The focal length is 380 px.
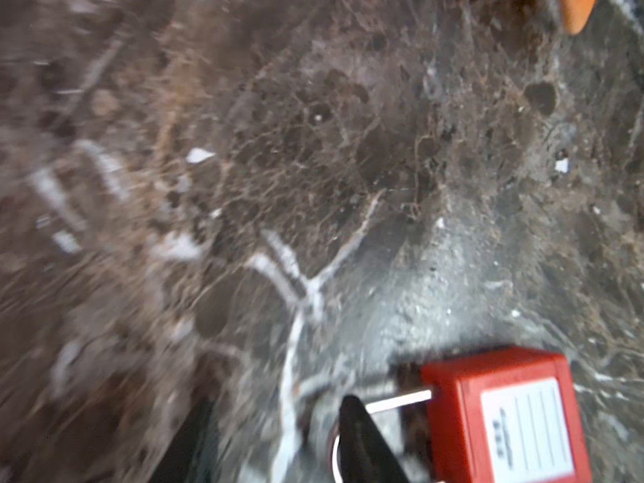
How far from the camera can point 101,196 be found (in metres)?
0.119

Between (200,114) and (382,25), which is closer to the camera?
(200,114)

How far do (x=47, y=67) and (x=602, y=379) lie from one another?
0.239m

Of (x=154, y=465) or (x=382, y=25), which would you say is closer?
(x=154, y=465)

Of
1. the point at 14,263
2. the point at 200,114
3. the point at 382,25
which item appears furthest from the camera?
the point at 382,25

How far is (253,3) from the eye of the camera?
0.141m

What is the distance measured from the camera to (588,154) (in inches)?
7.42

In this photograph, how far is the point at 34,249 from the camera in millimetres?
111

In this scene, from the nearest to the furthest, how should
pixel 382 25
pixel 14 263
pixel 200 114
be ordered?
1. pixel 14 263
2. pixel 200 114
3. pixel 382 25

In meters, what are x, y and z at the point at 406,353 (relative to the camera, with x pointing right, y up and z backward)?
(0.029, -0.037, -0.151)

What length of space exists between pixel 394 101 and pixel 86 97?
0.117 m

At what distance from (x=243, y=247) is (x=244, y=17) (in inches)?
3.28

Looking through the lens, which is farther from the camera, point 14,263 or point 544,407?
point 544,407

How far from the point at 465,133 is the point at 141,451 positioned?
0.162 m

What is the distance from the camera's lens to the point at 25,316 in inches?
4.33

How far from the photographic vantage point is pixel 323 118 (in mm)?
147

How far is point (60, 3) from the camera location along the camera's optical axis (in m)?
0.117

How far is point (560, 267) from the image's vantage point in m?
0.177

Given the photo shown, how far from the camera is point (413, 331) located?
153 millimetres

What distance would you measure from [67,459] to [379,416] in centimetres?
10.0

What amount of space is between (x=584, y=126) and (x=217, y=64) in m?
0.168

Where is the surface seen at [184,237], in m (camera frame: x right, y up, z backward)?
(-0.047, 0.001, -0.127)

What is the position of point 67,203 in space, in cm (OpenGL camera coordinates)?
(-8.3, 1.1, -11.5)
